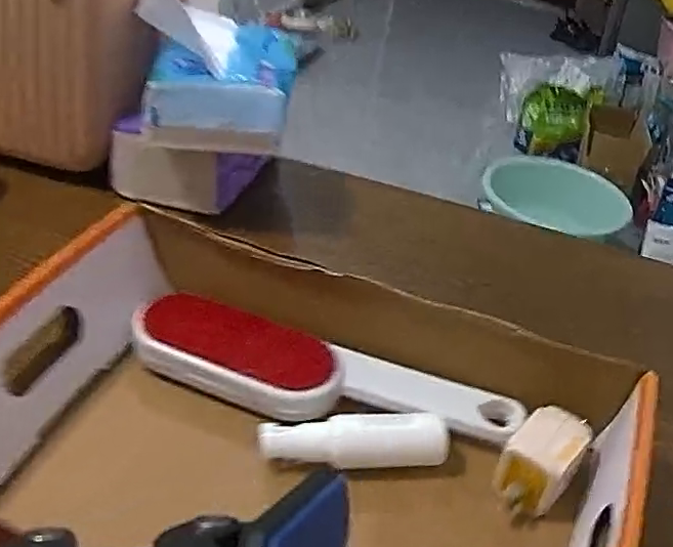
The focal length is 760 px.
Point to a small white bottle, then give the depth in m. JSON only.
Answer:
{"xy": [360, 440], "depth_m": 0.388}

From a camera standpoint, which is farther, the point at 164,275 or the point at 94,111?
the point at 94,111

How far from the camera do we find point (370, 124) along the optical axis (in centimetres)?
273.7

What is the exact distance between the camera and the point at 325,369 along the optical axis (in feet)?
1.388

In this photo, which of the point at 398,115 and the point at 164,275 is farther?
the point at 398,115

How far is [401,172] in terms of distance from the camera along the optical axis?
2.448 m

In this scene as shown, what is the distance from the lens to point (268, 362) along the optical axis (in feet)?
1.393

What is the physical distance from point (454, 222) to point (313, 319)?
0.726 ft

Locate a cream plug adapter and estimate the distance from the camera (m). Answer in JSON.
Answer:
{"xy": [543, 454], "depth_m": 0.365}

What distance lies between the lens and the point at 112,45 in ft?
1.849

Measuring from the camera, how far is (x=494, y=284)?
0.557 meters

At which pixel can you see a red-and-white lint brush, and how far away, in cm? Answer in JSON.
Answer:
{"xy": [237, 351], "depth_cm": 42.9}

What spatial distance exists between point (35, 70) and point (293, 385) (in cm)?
36.0

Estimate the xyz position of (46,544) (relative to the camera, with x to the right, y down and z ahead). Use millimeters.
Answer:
(-39, 33, 89)

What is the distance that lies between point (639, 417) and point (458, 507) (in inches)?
4.15

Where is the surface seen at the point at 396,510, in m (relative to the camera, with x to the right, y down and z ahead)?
(0.028, 0.121, 0.379)

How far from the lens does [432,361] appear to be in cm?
43.0

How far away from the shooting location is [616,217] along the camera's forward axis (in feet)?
6.440

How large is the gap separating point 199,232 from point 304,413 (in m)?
0.130

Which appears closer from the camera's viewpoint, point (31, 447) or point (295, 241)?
point (31, 447)
